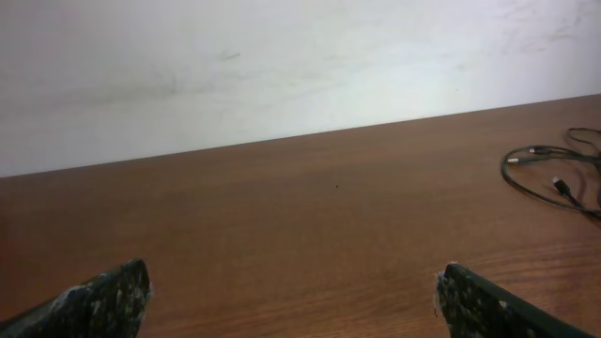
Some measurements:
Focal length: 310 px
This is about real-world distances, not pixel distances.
Q: distance point (551,254) and point (236,22)
A: 54.3 cm
Q: What's the camera depth reading for the white wall at pixel (281,65)?
A: 56.2 cm
Q: What distance is there between the white wall at pixel (281,65) and point (336,48)?
A: 10.7 cm
Q: Determine whether point (385,198) or point (123,61) is closer to the camera.
A: point (385,198)
Q: Estimate the distance between the camera and point (292,27).
A: 53.5 cm
